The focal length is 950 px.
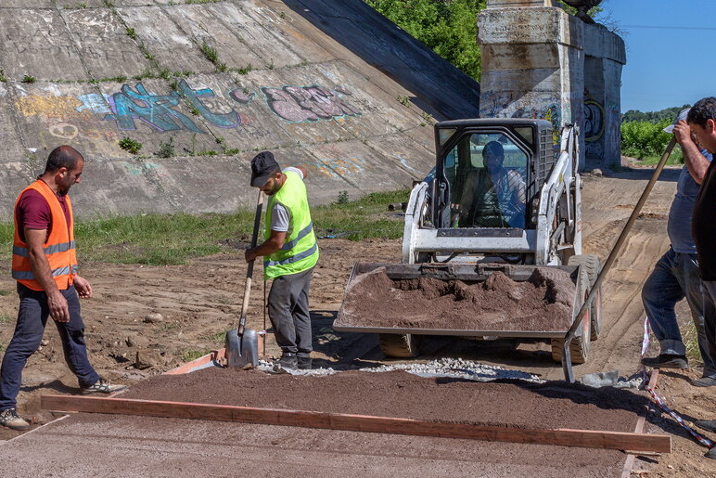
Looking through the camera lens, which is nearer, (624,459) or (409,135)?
(624,459)

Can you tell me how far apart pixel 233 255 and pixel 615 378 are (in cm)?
869

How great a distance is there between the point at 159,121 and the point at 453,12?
67.2 ft

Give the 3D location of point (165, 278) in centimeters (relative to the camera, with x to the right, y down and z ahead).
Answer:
(-265, 55, 1329)

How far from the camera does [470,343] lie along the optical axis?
10.0 m

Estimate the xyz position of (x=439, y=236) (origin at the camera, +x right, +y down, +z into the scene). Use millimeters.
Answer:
(845, -29, 9811)

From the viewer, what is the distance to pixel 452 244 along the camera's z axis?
31.8 ft

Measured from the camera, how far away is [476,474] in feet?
18.8

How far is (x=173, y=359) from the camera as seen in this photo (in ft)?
31.3

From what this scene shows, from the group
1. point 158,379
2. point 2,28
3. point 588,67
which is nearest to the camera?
point 158,379

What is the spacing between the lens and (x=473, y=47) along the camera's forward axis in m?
37.9

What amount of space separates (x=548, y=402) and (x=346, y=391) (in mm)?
1615

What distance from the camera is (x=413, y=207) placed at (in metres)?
9.87

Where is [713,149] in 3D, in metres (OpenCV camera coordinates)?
(2.43, -0.61, 6.34)

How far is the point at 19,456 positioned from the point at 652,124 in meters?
48.6

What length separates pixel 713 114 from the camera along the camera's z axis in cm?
630

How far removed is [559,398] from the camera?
7.08 meters

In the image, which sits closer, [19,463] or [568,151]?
[19,463]

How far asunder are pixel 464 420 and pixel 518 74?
19161mm

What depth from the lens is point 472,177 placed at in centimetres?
1012

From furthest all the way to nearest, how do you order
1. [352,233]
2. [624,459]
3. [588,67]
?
[588,67] → [352,233] → [624,459]

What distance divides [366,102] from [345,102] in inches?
29.0

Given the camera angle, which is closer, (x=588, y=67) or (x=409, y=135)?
(x=409, y=135)
